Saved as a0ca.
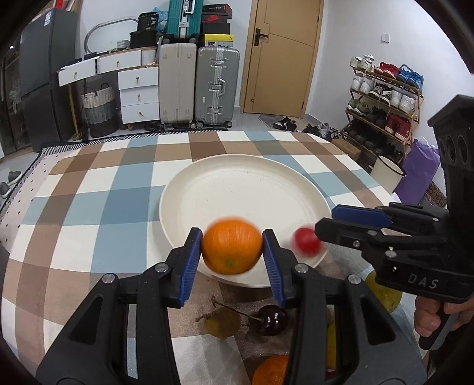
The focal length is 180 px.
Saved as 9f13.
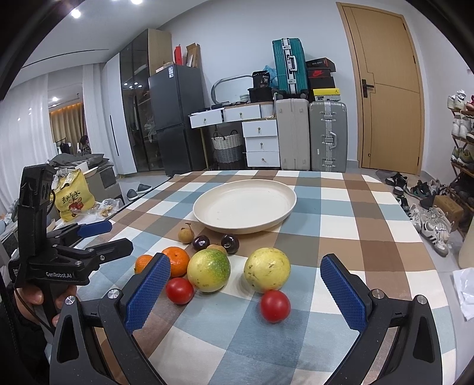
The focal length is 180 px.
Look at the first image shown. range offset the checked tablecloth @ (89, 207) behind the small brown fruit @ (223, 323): 9.3 centimetres
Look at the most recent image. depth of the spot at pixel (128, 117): 272.2 centimetres
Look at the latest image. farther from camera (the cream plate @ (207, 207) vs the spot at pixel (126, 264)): the cream plate @ (207, 207)
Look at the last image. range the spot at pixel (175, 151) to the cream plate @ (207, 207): 242.4 centimetres
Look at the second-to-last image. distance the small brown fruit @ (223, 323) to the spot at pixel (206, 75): 180.7 centimetres
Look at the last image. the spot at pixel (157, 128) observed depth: 239.5 centimetres
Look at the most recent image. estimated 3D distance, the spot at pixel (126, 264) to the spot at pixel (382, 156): 305.8 centimetres
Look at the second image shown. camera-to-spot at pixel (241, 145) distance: 222.8 centimetres
